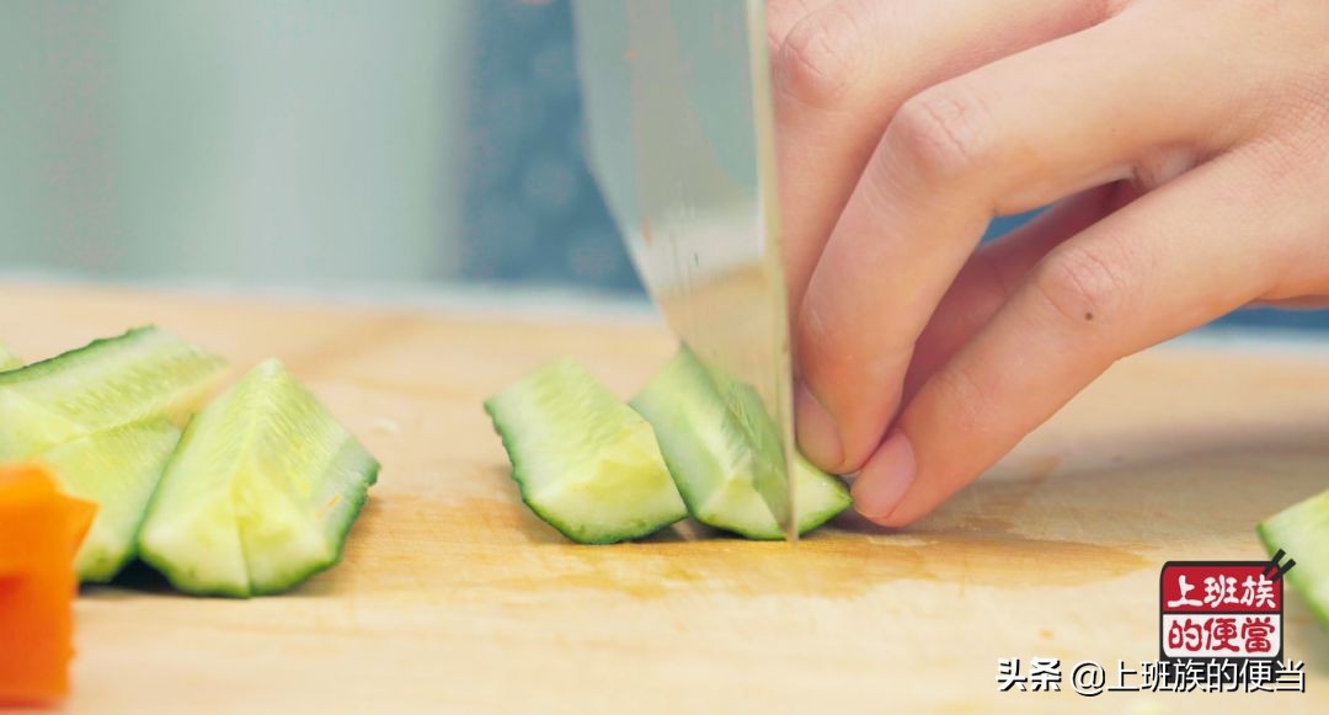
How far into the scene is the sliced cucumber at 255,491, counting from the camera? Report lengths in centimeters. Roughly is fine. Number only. 26
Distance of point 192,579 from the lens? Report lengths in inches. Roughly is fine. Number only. 10
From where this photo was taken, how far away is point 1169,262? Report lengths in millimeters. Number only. 284
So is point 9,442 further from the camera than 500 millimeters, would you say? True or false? false
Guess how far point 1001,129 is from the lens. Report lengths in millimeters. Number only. 273
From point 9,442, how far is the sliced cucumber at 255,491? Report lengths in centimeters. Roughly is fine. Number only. 4
